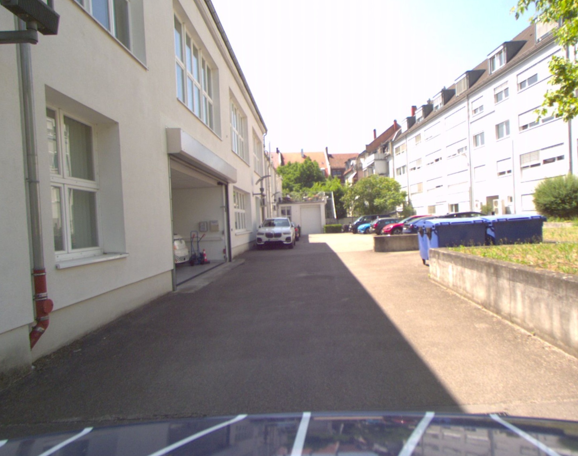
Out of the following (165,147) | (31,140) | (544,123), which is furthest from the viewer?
(165,147)

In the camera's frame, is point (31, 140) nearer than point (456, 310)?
Yes

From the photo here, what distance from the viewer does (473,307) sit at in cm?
577

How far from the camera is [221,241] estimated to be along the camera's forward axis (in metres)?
14.7

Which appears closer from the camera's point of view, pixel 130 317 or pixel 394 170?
pixel 130 317

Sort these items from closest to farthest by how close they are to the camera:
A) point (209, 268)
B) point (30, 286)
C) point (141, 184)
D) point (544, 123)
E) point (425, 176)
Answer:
point (30, 286) → point (544, 123) → point (141, 184) → point (209, 268) → point (425, 176)

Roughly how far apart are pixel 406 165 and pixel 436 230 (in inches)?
1794

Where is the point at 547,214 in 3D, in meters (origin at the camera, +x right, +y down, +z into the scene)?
(13.69, -0.71, 18.64)

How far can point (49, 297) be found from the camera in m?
4.62

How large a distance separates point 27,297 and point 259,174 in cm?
2253

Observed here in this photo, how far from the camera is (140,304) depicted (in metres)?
7.03

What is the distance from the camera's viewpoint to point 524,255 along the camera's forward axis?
267 inches

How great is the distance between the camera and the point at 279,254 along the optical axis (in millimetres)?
17141

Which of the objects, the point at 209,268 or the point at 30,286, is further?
the point at 209,268

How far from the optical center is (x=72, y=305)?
505 cm

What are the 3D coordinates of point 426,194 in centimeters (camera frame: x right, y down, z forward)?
(1692, -410, 4437)

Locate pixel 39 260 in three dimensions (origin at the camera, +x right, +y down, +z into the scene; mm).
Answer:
(-2982, 396, 4516)

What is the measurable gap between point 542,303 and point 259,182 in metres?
21.3

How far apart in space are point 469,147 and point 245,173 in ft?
82.8

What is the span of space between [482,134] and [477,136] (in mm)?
785

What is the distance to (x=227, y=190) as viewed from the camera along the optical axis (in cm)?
1487

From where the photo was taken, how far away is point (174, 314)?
273 inches

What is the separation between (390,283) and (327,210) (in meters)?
41.2
